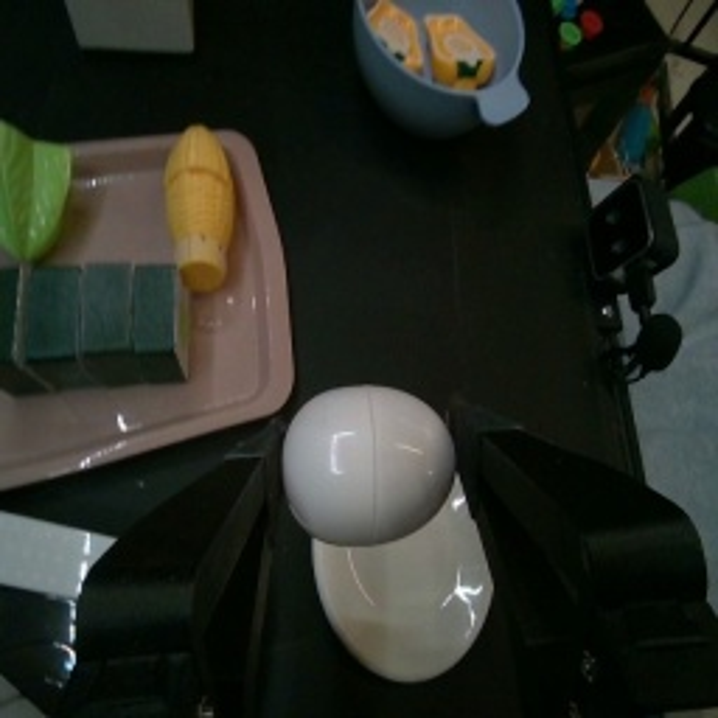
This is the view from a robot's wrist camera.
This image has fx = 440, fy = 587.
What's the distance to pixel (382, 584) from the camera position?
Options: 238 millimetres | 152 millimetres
238 millimetres
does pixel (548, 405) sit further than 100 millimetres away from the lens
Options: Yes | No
Yes
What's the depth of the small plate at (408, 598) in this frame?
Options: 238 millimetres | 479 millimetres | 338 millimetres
238 millimetres
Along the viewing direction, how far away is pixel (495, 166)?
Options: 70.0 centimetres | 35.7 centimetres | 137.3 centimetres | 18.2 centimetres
35.7 centimetres
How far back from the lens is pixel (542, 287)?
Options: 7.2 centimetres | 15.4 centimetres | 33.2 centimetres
33.2 centimetres
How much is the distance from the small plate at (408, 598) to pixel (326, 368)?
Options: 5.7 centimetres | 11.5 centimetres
11.5 centimetres
